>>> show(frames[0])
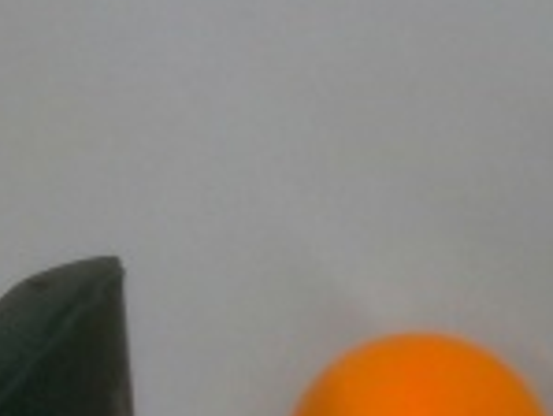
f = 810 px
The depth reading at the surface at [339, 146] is 18 centimetres.
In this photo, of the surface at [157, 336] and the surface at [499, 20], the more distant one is the surface at [499, 20].
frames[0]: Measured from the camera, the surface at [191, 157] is 19 centimetres away.
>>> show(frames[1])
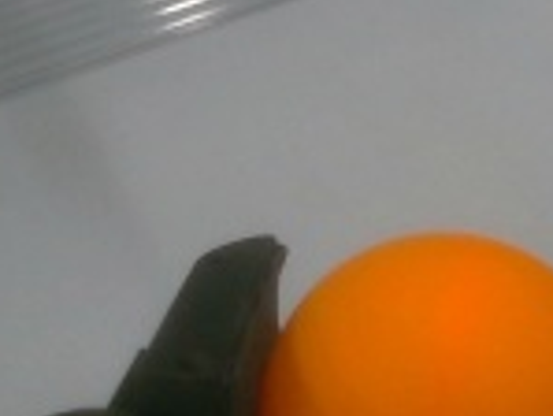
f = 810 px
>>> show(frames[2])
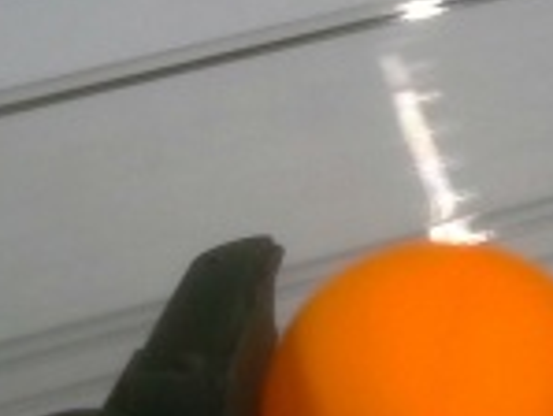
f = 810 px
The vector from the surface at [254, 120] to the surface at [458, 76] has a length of 6 centimetres.
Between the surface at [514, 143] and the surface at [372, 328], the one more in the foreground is the surface at [372, 328].
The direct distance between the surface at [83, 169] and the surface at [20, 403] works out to 6 centimetres.
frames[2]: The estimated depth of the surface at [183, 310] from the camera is 8 centimetres.
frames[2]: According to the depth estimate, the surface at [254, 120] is 21 centimetres from the camera.
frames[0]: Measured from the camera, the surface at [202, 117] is 20 centimetres away.
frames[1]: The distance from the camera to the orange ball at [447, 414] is 7 centimetres.
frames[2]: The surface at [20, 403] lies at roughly 18 centimetres from the camera.
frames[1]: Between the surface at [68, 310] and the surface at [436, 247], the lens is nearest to the surface at [436, 247].
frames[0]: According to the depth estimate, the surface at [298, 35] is 21 centimetres from the camera.
